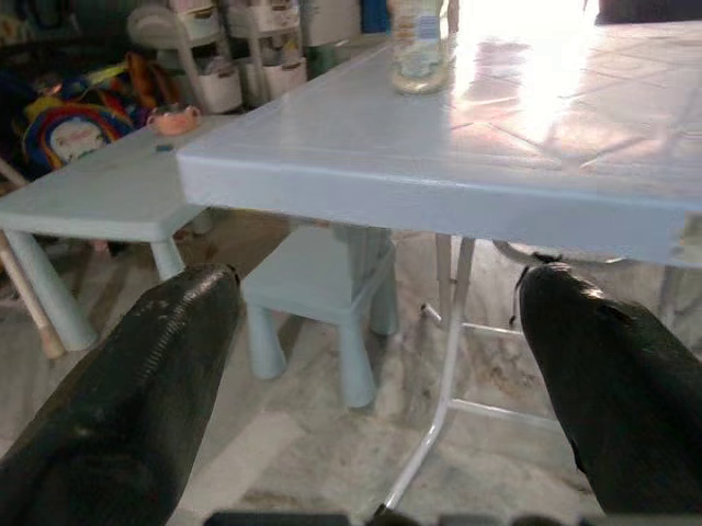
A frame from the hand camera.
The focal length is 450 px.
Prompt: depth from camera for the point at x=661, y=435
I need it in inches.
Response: 2.4 inches

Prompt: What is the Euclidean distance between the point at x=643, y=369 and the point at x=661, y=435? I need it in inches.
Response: 0.3 inches

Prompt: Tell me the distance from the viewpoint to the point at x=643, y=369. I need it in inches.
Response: 2.5 inches

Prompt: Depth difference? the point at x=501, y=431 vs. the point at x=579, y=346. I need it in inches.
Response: 34.2 inches

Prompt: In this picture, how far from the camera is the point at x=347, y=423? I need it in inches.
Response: 39.0 inches

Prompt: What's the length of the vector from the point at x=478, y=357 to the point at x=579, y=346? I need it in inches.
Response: 43.7 inches

